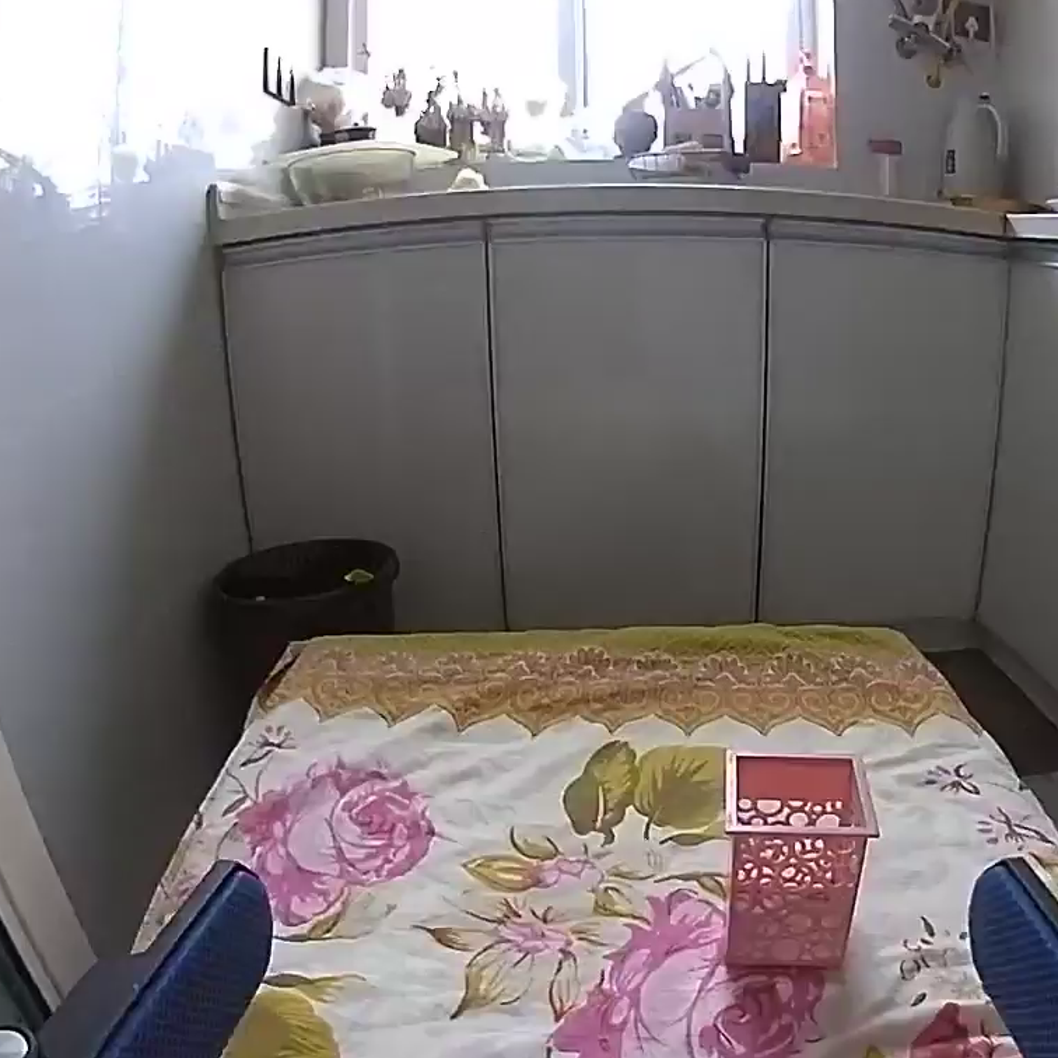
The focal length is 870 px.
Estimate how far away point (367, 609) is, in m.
1.042
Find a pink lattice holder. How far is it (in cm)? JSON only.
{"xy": [801, 901], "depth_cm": 43.4}
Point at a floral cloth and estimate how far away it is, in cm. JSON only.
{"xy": [497, 997], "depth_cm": 43.6}
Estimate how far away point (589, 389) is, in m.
1.215
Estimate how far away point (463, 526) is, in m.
1.283
